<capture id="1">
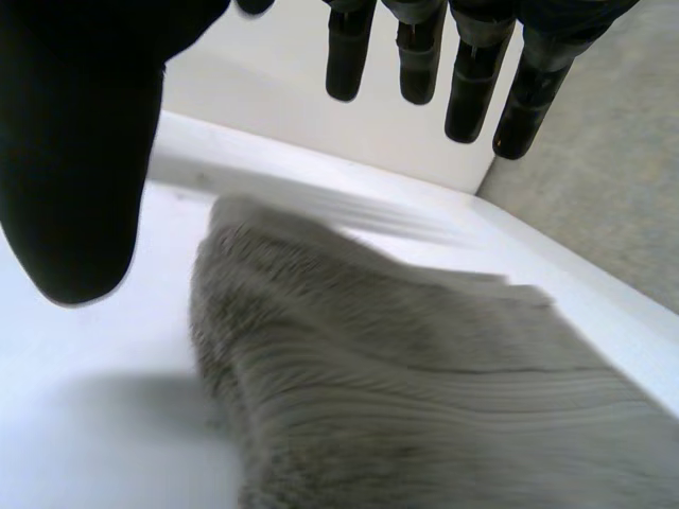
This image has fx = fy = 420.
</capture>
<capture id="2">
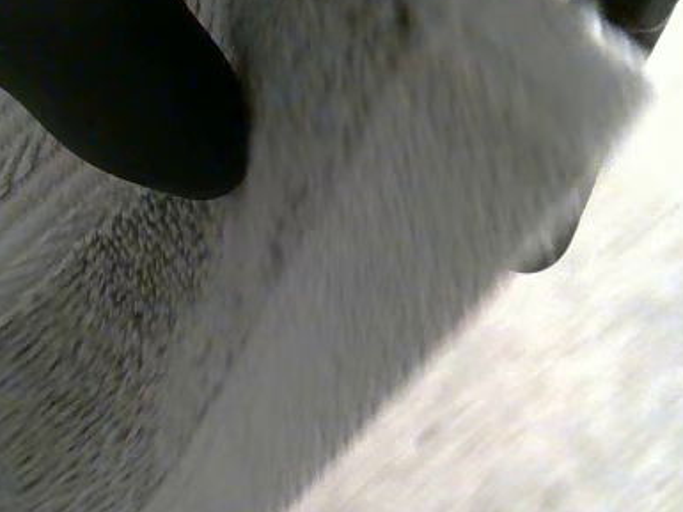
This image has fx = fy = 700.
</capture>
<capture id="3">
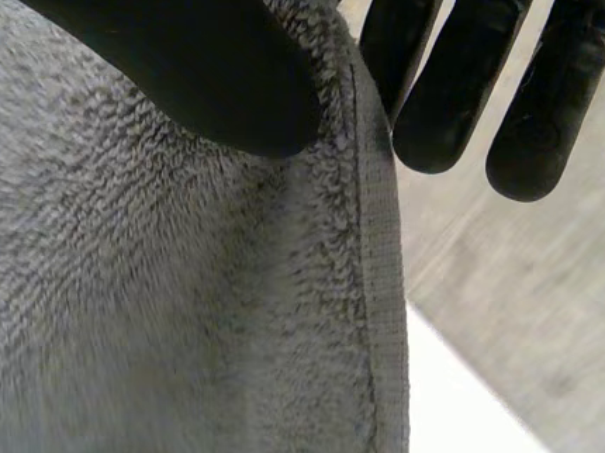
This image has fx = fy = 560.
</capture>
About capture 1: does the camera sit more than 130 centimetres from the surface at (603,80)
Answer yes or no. no
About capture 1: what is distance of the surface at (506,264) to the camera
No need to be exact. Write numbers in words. forty-six centimetres
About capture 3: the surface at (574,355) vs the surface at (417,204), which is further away the surface at (417,204)
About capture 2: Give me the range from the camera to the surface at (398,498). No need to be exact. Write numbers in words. fifty-two centimetres
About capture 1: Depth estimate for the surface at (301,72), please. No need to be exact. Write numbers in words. fifty-seven centimetres
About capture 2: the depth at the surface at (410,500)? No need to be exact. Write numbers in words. fifty-two centimetres
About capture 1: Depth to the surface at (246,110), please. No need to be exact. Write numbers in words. fifty-seven centimetres
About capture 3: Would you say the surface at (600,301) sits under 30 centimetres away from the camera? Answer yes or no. no
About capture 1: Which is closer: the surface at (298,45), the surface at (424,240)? the surface at (424,240)
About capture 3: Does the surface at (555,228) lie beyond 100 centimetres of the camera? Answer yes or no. no
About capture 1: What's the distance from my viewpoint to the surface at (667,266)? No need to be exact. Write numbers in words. fifty-four centimetres
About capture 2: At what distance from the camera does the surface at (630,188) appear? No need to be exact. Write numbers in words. sixty-five centimetres
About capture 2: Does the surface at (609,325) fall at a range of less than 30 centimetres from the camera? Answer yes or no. no
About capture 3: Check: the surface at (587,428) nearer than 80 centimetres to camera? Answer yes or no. yes
